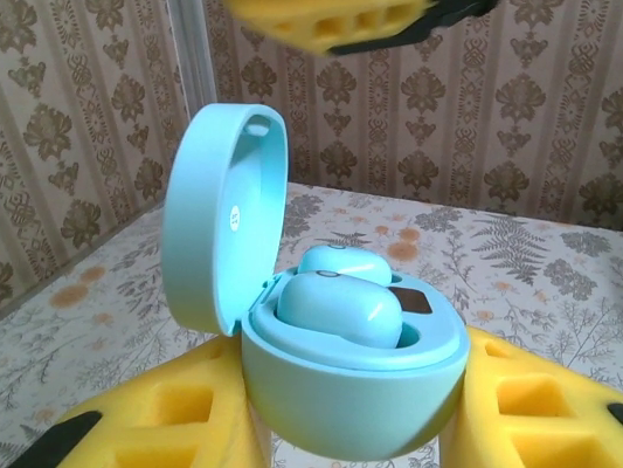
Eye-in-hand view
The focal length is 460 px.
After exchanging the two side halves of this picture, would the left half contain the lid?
No
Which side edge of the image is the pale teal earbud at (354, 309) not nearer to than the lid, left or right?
Left
